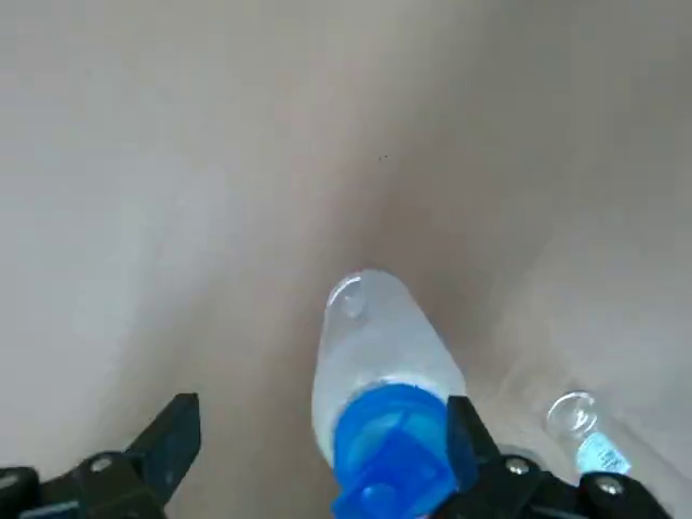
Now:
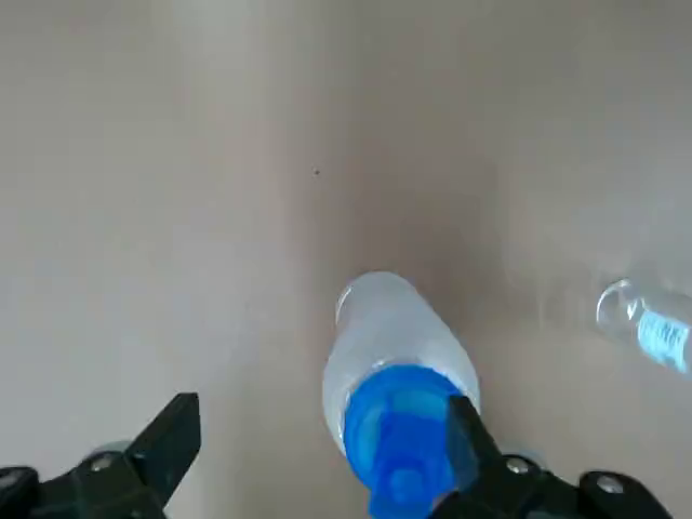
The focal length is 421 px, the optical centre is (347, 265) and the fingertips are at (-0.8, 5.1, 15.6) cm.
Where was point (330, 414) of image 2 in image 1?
[320, 418]
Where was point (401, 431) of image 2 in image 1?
[392, 449]
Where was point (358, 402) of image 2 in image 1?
[355, 413]
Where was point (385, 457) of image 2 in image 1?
[369, 469]
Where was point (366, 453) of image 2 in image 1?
[357, 461]
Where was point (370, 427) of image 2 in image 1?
[363, 440]
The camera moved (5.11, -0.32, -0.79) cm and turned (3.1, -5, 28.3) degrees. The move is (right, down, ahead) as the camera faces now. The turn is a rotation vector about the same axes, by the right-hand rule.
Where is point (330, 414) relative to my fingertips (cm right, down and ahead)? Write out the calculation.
Match in image 1: (320, 418)
Lens distortion: small
Corrected for the turn = (320, 418) rotated by (-3.1, 5, -28.3) degrees = (439, 430)
Parallax in x = 439 - 330 = 109 px
Pixels from centre = 439 - 347 = 92 px
Depth = (focal length * move right - pixels from centre * move ahead) / parallax = (421 * 5.11 - 92 * (-0.79)) / 109 = (2151.31 - (-72.68)) / 109 = 2223.99 / 109 = 20.4 cm
Right of the camera = (x - centre x) * depth / focal length = (330 - 347) * 20.4 / 421 = -0.8 cm
Down from the camera = (y - centre y) * depth / focal length = (414 - 265) * 20.4 / 421 = 7.2 cm
From the fingertips = (right, down, depth) - fingertips = (-0.8, 7.2, 20.4) - (-0.8, 5.1, 15.6) = (0.0, 2.1, 4.8) cm
Between the fingers? no
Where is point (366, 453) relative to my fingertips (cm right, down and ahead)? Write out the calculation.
Match in image 1: (357, 461)
Lens distortion: small
Corrected for the turn = (357, 461) rotated by (-3.1, 5, -28.3) degrees = (495, 453)
Parallax in x = 495 - 366 = 129 px
Pixels from centre = 495 - 347 = 148 px
Depth = (focal length * move right - pixels from centre * move ahead) / parallax = (421 * 5.11 - 148 * (-0.79)) / 129 = (2151.31 - (-116.92)) / 129 = 2268.23 / 129 = 17.6 cm
Right of the camera = (x - centre x) * depth / focal length = (366 - 347) * 17.6 / 421 = 0.8 cm
Down from the camera = (y - centre y) * depth / focal length = (453 - 265) * 17.6 / 421 = 7.9 cm
From the fingertips = (right, down, depth) - fingertips = (0.8, 7.9, 17.6) - (-0.8, 5.1, 15.6) = (1.6, 2.8, 2.0) cm
Between the fingers? no
